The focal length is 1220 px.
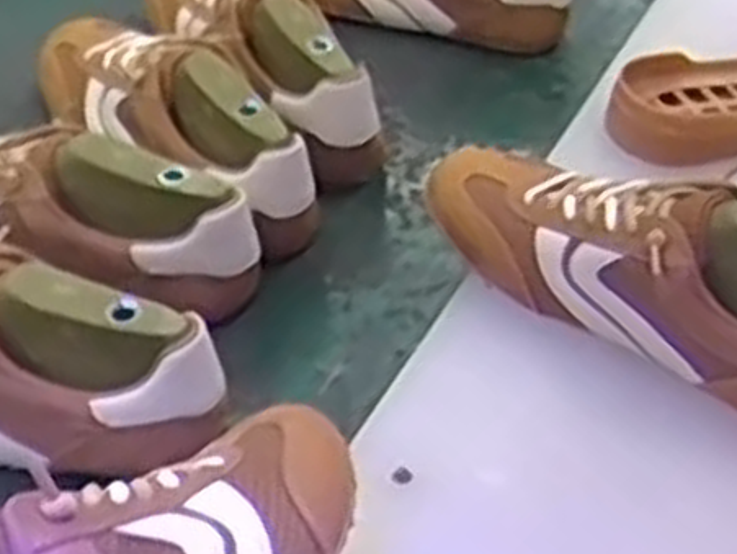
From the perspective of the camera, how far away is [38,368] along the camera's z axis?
58.7cm

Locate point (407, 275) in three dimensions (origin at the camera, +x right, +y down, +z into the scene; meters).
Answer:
(0.024, -0.001, 0.739)

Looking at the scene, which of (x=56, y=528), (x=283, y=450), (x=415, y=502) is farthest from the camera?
(x=415, y=502)

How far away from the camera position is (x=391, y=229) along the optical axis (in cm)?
77.9

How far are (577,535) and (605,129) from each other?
1.013 feet

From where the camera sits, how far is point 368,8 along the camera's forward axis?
37.26 inches

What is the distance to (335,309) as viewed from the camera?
2.377 ft

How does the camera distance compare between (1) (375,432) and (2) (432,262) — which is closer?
(1) (375,432)

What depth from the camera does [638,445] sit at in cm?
57.0

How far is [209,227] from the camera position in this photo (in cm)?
66.3

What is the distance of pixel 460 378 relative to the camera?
0.59 m

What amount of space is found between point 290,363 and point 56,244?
0.14 metres

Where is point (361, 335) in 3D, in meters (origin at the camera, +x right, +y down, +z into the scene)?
(-0.004, 0.033, 0.695)

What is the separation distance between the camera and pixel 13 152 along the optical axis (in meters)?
0.70

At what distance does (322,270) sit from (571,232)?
0.20m

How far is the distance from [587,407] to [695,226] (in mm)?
103

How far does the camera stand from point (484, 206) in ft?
2.06

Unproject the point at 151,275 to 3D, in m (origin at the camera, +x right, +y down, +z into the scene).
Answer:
(-0.119, -0.001, 0.681)

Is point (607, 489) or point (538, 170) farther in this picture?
point (538, 170)

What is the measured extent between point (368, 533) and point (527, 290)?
0.16 meters

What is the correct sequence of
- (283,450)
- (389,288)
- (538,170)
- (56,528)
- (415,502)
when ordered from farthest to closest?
(389,288), (538,170), (415,502), (283,450), (56,528)

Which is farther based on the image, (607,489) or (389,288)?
(389,288)
